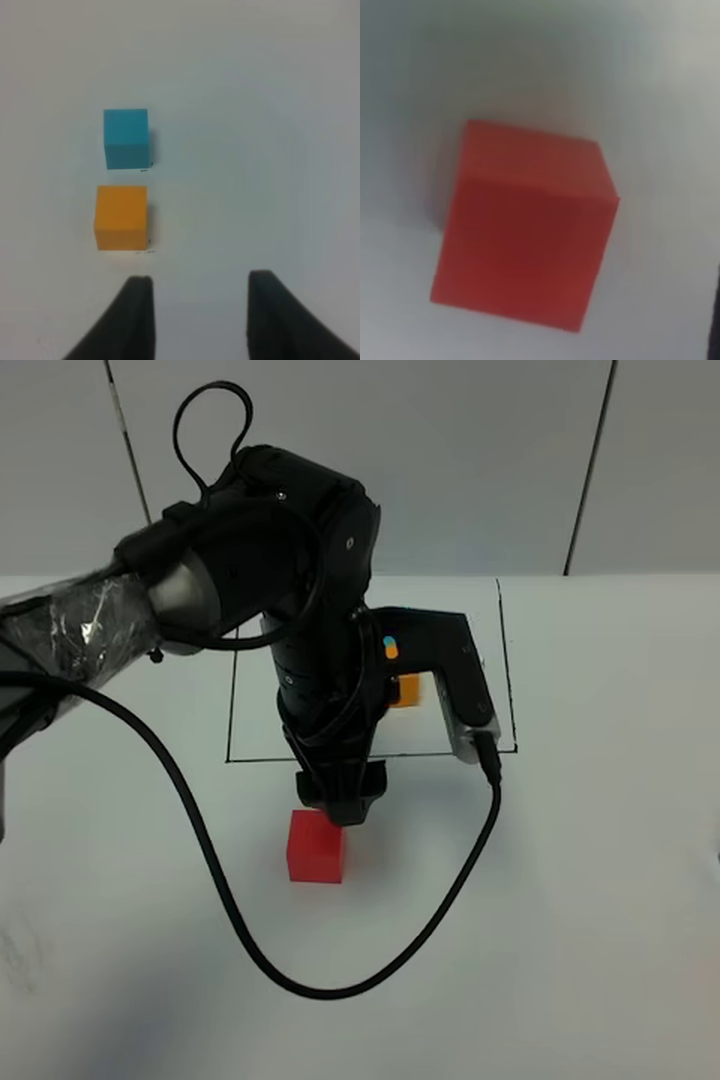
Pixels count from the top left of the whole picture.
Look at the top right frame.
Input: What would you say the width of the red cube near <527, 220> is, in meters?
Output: About 0.04 meters
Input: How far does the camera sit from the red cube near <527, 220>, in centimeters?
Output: About 18 centimeters
